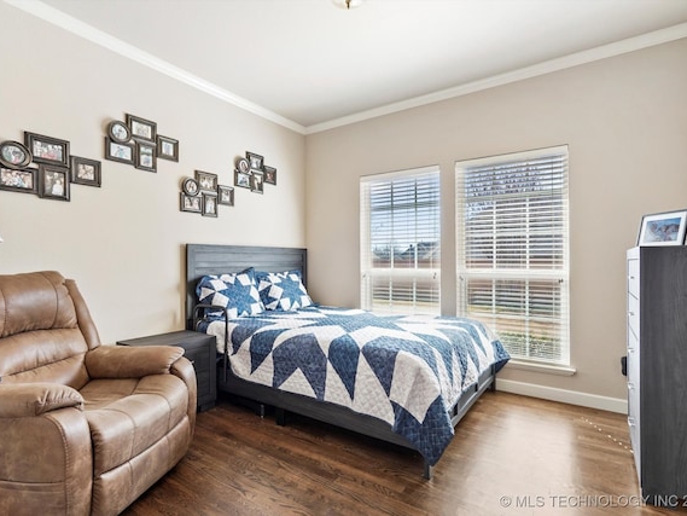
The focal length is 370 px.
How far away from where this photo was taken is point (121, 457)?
1.56 metres

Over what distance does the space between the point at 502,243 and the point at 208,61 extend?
2937mm

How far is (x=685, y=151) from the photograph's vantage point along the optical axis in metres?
2.64

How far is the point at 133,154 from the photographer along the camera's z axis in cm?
281

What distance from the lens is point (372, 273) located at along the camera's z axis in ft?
13.5

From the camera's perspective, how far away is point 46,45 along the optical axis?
7.67ft

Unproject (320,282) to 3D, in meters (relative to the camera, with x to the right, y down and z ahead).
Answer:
(-0.28, 0.29, 4.42)

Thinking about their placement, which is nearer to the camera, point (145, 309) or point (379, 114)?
point (145, 309)

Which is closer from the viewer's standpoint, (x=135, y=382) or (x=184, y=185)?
(x=135, y=382)

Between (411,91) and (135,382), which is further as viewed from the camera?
(411,91)

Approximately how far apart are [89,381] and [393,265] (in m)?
2.82

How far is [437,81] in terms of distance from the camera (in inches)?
134

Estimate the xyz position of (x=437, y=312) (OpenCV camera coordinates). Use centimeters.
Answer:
(92, 53, 368)

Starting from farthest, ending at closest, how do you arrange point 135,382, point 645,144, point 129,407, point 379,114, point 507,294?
point 379,114
point 507,294
point 645,144
point 135,382
point 129,407

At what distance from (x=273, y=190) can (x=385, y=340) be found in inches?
96.2

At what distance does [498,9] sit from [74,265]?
327 centimetres

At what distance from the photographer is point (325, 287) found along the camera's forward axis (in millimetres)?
4378

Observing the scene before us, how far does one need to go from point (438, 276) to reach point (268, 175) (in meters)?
2.10

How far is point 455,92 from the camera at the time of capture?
3514mm

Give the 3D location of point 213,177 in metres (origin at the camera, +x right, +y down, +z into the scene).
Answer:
(-1.22, -0.76, 3.44)

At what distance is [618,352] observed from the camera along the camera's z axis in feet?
9.39

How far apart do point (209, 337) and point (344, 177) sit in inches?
91.9

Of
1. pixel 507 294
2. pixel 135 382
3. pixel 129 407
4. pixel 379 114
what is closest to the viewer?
pixel 129 407
